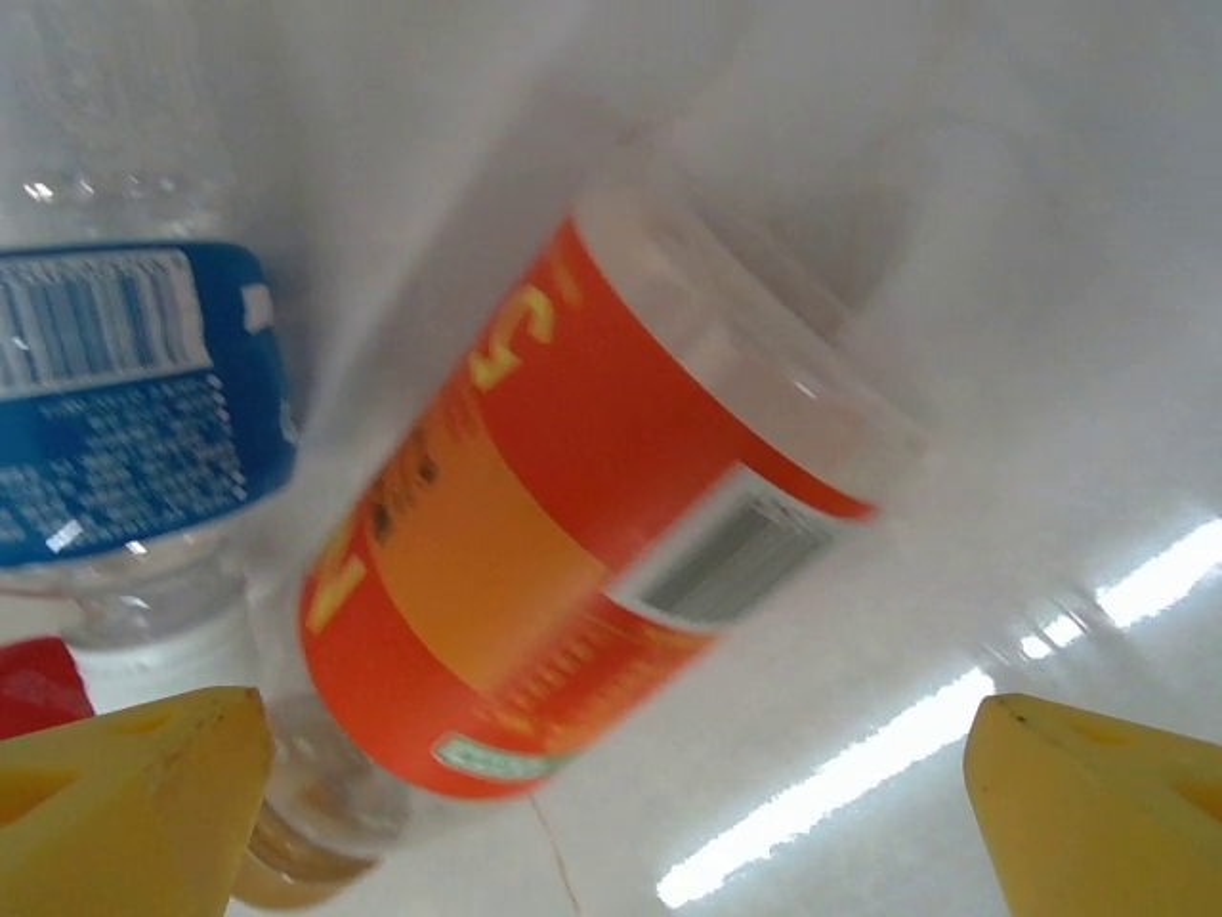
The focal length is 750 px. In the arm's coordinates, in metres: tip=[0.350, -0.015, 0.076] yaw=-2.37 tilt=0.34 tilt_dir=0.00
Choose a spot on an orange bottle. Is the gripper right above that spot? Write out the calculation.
Orange bottle: at (554, 535)
Where the gripper would land: (625, 710)
Offset right in the image: about -0.007 m
Offset up in the image: about 0.026 m
Image right, in the arm's axes = (cos(yaw), sin(yaw)) = (cos(-2.37), sin(-2.37)) = (-0.717, -0.697)
Image up, in the arm's axes = (-sin(yaw), cos(yaw)) = (0.697, -0.717)
Move = offset right * image right + offset up * image up = -0.007 * (-0.717, -0.697) + 0.026 * (0.697, -0.717) = (0.023, -0.014) m
Goal = tip + move = (0.350, -0.015) + (0.023, -0.014) = (0.373, -0.029) m
Length of the move = sqrt(0.023^2 + (-0.014)^2) = 0.027 m
Lined up (within 0.02 m)? 0.027 >= 0.02, so no
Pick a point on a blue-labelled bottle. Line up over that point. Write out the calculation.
Blue-labelled bottle: at (134, 383)
Where the gripper would land: (625, 710)
Offset right in the image: about -0.077 m
Offset up in the image: about 0.040 m
Image right, in the arm's axes = (cos(yaw), sin(yaw)) = (cos(-2.37), sin(-2.37)) = (-0.717, -0.697)
Image up, in the arm's axes = (-sin(yaw), cos(yaw)) = (0.697, -0.717)
Move = offset right * image right + offset up * image up = -0.077 * (-0.717, -0.697) + 0.040 * (0.697, -0.717) = (0.083, 0.025) m
Goal = tip + move = (0.350, -0.015) + (0.083, 0.025) = (0.433, 0.010) m
Length of the move = sqrt(0.083^2 + 0.025^2) = 0.087 m
Lined up before moving (within 0.02 m)? 0.087 >= 0.02, so no
